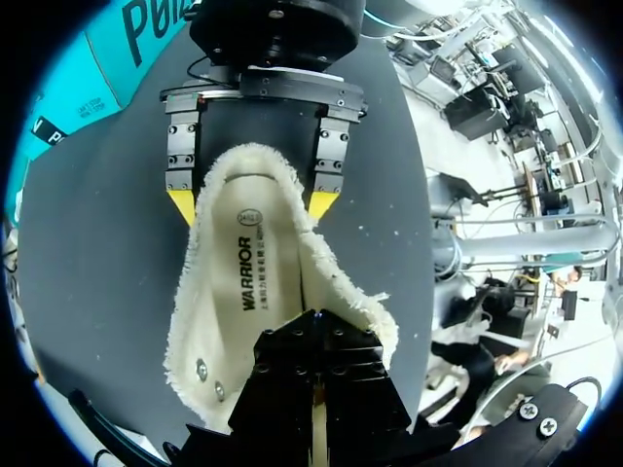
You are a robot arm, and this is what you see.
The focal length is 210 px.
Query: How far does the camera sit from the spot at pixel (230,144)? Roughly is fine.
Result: The spot at pixel (230,144) lies at roughly 6 in from the camera.
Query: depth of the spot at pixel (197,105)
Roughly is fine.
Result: The distance from the camera to the spot at pixel (197,105) is 4 in.
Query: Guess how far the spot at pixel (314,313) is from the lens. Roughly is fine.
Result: Measured from the camera, the spot at pixel (314,313) is 4 in away.
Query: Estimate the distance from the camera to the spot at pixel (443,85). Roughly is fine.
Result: Seen from the camera, the spot at pixel (443,85) lies at a depth of 44 in.
